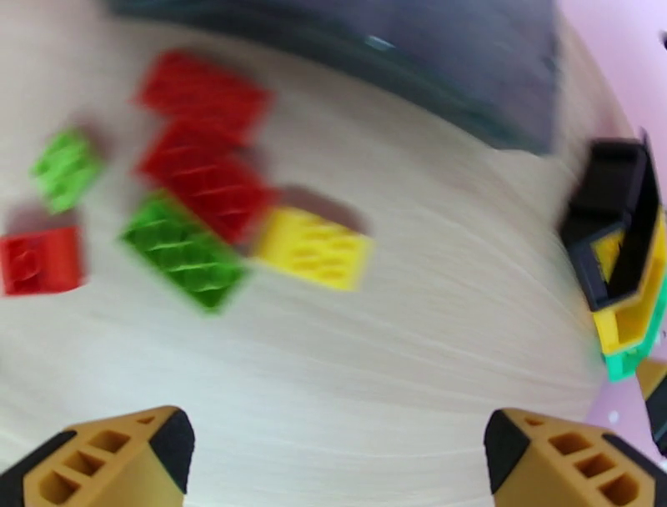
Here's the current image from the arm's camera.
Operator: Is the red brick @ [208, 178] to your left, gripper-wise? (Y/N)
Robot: Y
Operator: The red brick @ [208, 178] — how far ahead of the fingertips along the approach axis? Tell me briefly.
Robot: 9.7 centimeters or so.
